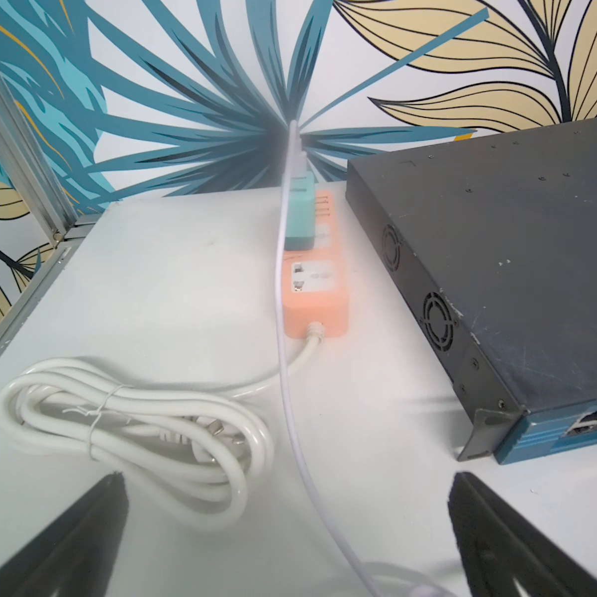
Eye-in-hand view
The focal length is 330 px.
### What's the left-right separation from the fingertips to the orange power strip in cm? Return JSON. Positive means right.
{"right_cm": 2.2}

### find the forward offset of the orange power strip from the fingertips along the approach axis
Answer in cm. Return JSON.
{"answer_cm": 17.5}

